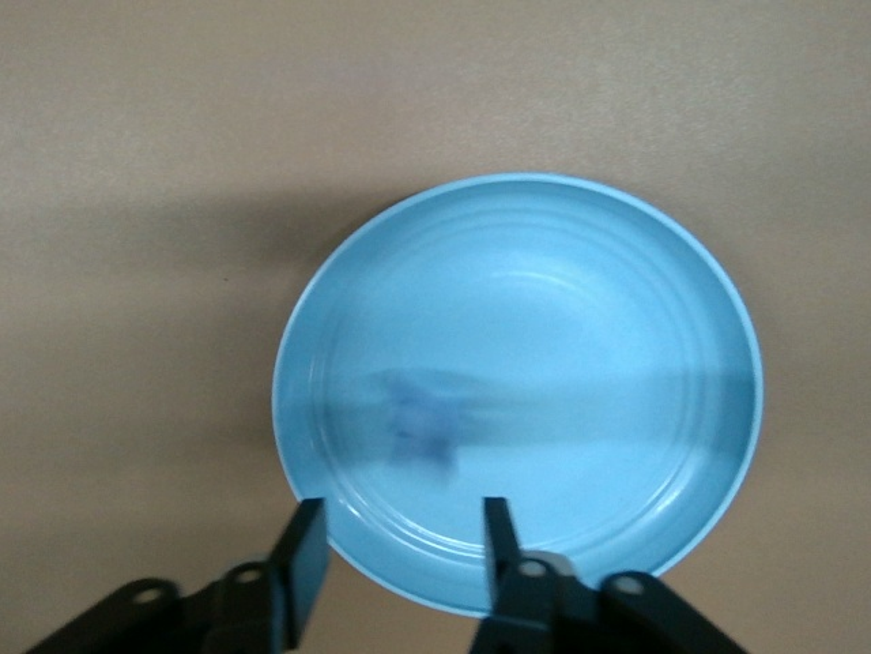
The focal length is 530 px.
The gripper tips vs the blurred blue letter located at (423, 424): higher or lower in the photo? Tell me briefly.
In the photo, the gripper tips appear lower than the blurred blue letter located at (423, 424).
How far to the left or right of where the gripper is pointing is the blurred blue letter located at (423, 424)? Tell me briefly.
It comes to 0.2 in right.
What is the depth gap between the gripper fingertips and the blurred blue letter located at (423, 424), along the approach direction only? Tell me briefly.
Approx. 2.9 in.
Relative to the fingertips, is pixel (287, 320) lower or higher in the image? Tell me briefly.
In the image, pixel (287, 320) appears higher than the fingertips.
